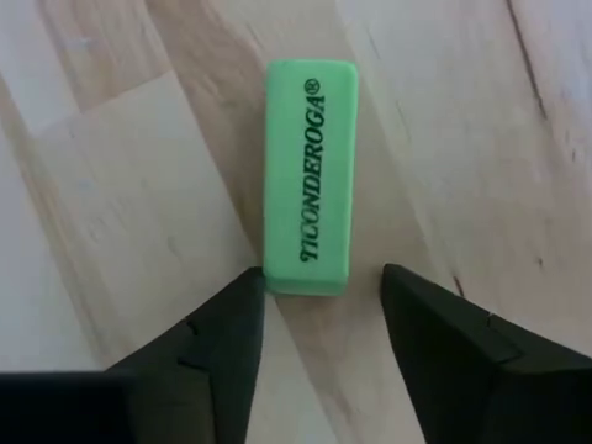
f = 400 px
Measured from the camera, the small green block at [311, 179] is nine centimetres away.
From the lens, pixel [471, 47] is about ten centimetres away.
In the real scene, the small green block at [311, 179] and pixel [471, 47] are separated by five centimetres, point to point.
